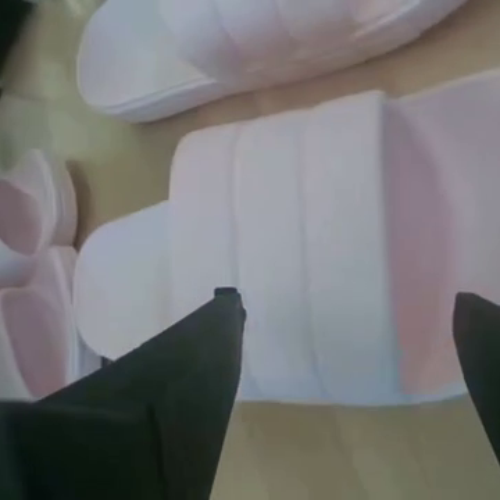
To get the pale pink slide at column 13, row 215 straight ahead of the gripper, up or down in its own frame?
down

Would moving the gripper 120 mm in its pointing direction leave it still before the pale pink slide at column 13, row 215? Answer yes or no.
yes

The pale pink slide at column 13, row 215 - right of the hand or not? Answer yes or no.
no

